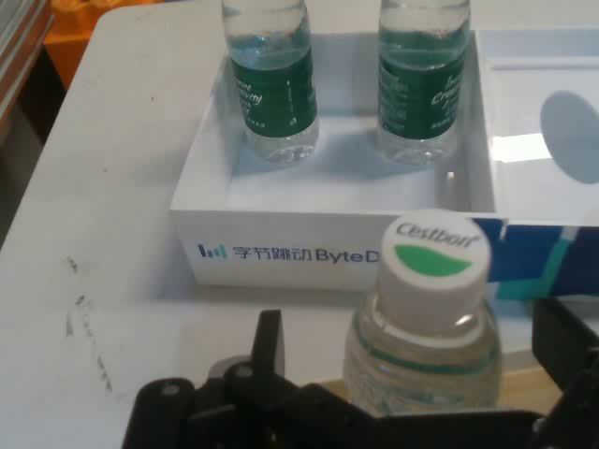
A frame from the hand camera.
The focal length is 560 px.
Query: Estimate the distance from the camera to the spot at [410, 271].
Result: 0.159 m
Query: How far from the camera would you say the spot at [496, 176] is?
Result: 0.338 m
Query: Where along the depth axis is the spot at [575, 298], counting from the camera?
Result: 0.367 m
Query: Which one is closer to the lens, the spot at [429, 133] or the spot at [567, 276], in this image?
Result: The spot at [567, 276]
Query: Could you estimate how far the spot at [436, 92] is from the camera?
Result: 0.399 m
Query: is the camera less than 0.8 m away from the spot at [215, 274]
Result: Yes
